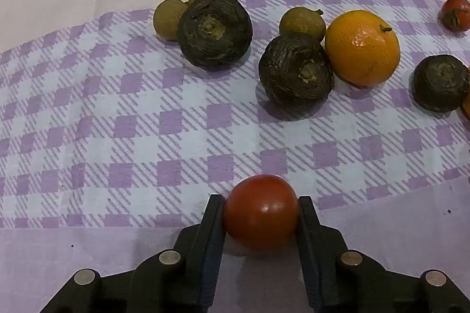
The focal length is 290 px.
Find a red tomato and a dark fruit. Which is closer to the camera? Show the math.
Red tomato: at (261, 207), depth ≈ 10.2 cm
Dark fruit: at (215, 28), depth ≈ 13.5 cm
Depths: 10.2 < 13.5
Closer: red tomato
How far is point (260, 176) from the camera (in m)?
0.11
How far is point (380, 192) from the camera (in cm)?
13.2
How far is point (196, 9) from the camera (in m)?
0.13
